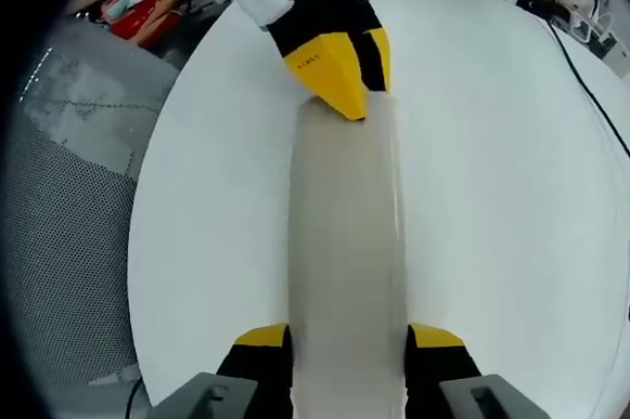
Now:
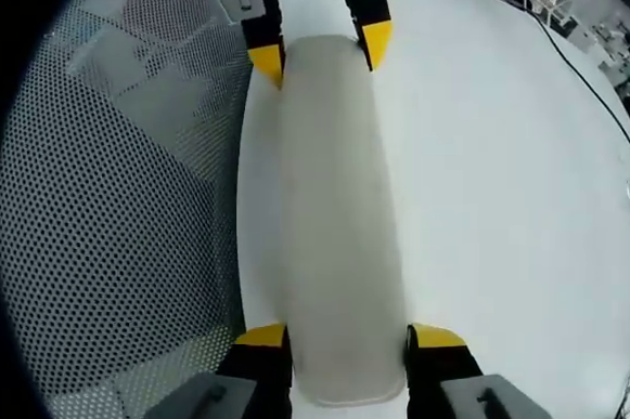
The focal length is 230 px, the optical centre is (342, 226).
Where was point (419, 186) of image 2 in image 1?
[200, 306]
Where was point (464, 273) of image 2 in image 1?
hidden
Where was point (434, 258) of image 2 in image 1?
[207, 361]
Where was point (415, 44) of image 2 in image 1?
[268, 111]
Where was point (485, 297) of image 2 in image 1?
hidden
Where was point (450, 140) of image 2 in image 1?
[237, 265]
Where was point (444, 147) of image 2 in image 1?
[228, 273]
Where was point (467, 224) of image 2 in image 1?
hidden
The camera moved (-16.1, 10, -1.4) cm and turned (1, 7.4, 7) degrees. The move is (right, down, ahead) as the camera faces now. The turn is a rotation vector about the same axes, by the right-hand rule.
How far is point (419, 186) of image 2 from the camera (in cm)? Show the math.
Match in image 1: (200, 306)
Lens distortion: too large to triangulate
Depth by eye ≈ 13.7 cm
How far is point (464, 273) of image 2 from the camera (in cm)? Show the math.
Match in image 1: hidden, so can't triangulate
Depth by eye ≈ 12.7 cm
